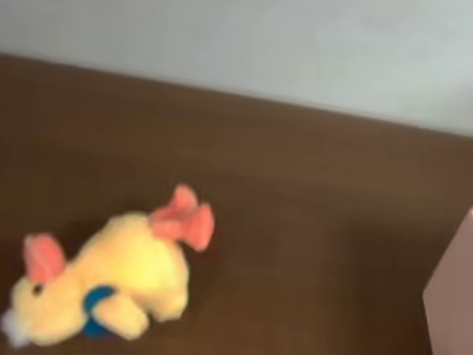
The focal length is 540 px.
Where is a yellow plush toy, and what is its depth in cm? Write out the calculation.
Location: (92, 296)
Opposite edges: (94, 235), (128, 337)
Span in the image = √((128 - 94)² + (337 - 235)²) = 108 px
Physical span ≈ 7.4 cm
Depth = focal length · physical span / span in the image = 540 · 7.4 / 108 = 37.0 cm
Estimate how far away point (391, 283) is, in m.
0.466
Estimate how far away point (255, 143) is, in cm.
57.6
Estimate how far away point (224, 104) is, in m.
0.620
